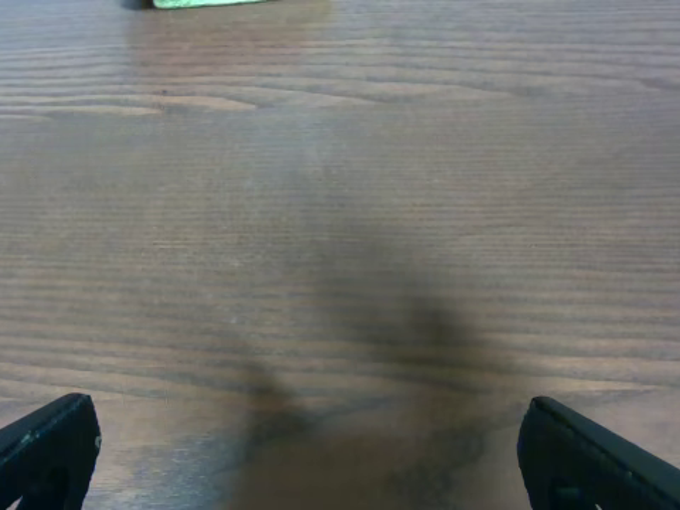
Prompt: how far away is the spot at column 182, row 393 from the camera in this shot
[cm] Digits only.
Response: 19

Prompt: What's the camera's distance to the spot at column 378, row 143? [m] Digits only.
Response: 0.27

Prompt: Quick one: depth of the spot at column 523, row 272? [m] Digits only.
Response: 0.22

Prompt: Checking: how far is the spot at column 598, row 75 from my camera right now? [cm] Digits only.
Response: 30

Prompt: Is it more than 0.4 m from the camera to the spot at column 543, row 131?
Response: no

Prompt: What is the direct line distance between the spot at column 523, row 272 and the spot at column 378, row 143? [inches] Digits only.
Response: 4

